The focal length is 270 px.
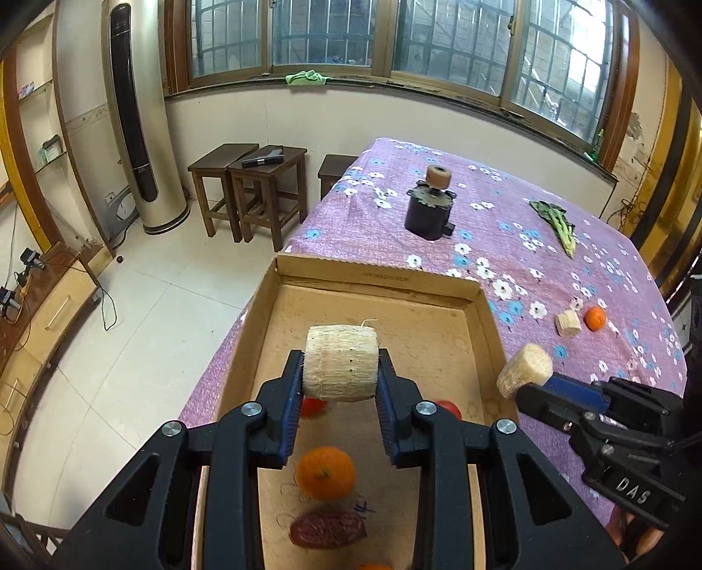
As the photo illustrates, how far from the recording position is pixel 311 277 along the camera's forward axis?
0.25m

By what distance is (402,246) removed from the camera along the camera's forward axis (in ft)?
1.02

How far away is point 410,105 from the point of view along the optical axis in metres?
1.01

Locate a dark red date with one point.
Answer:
(327, 529)

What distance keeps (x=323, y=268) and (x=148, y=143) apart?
1621mm

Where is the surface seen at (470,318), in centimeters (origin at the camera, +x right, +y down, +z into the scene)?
(13.3, 3.1, 24.9)

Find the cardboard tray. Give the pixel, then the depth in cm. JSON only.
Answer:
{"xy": [377, 276], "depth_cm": 24.3}

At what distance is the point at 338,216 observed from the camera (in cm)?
34.9

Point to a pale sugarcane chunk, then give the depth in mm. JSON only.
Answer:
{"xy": [341, 363], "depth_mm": 102}

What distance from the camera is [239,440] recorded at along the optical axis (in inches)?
2.49

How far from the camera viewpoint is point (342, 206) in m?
0.36

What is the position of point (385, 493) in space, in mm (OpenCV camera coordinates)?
(32, 139, 143)

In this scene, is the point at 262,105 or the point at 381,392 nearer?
the point at 381,392

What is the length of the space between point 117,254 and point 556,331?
209.7 cm

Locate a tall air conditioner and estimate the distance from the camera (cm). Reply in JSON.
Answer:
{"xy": [140, 119], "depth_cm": 97.4}

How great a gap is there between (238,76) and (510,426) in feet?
5.91

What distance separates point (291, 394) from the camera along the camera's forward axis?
0.290ft

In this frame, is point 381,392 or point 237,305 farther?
point 237,305

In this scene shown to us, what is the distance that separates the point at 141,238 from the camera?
148.8 cm

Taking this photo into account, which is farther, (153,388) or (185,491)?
(153,388)

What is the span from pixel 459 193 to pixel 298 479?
500 mm
